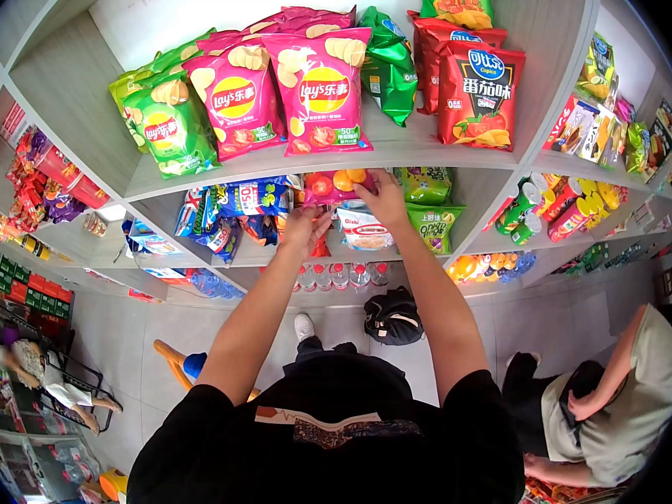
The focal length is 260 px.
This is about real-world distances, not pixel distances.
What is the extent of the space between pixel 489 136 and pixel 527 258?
3.876ft

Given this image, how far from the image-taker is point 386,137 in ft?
1.268

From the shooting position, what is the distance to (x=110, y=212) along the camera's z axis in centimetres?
89.9

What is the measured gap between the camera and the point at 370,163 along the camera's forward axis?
37.4 centimetres

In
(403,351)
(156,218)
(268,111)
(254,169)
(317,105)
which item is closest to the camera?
(317,105)

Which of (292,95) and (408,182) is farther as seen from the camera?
(408,182)

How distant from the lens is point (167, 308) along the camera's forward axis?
1438 mm

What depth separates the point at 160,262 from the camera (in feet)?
2.754

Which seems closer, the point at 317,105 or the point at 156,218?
the point at 317,105

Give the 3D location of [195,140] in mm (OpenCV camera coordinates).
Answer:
(-215, -173, 329)

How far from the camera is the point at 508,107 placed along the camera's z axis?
273 mm

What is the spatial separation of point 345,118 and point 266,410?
1.217 ft

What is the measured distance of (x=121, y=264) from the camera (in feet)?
2.673

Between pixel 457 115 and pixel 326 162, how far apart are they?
215mm

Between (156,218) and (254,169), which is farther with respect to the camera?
(156,218)

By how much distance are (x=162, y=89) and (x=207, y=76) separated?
6.9 centimetres

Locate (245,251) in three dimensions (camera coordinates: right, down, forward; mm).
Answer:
(-289, 0, 791)

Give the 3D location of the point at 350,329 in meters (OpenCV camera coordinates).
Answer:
(0.085, 0.435, 1.400)

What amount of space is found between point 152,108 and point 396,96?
38.3cm

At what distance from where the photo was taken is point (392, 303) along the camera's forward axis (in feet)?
3.619

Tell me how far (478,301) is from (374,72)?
143.2cm

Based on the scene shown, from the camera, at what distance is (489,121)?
0.983 feet

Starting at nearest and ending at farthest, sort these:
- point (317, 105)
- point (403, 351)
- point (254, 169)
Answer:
point (317, 105)
point (254, 169)
point (403, 351)
